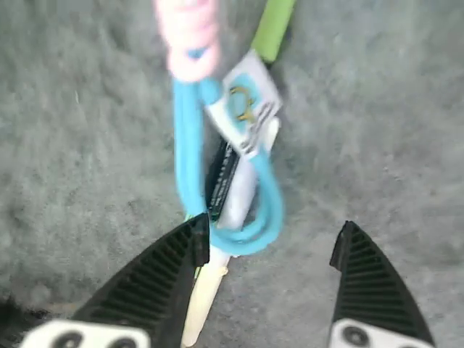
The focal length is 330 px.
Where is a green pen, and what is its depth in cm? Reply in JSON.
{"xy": [275, 22], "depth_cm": 12.3}
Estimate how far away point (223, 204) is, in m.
0.15
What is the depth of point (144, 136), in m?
0.14
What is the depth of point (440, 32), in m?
0.13
